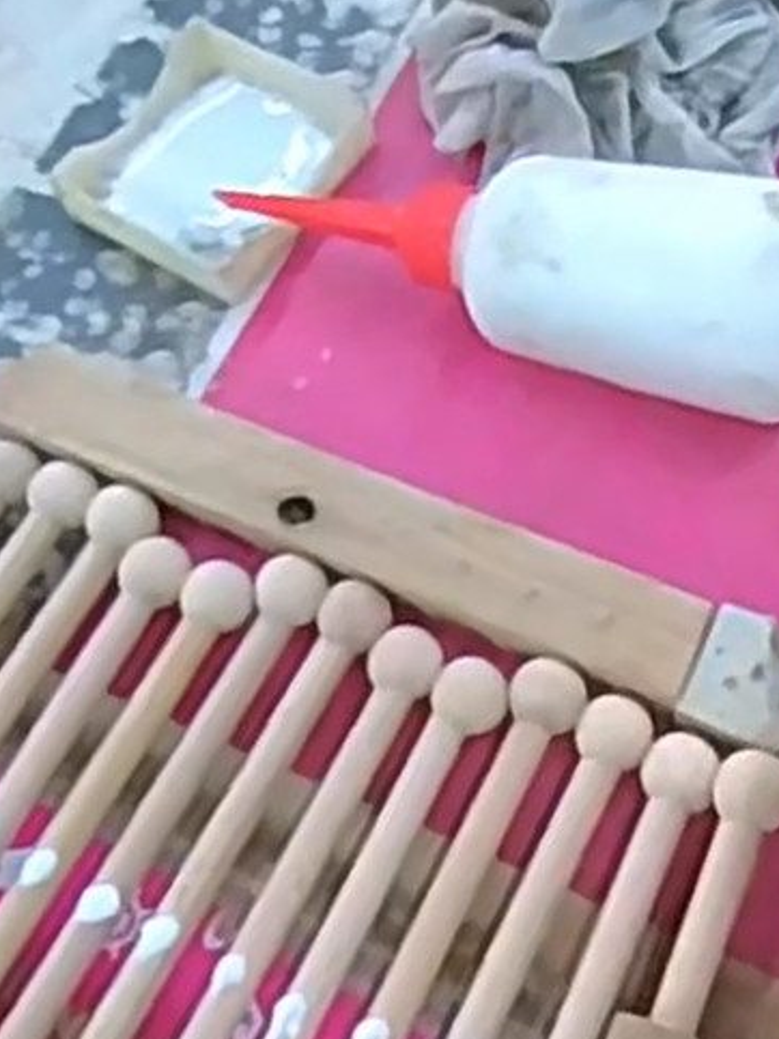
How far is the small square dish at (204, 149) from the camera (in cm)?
50.2
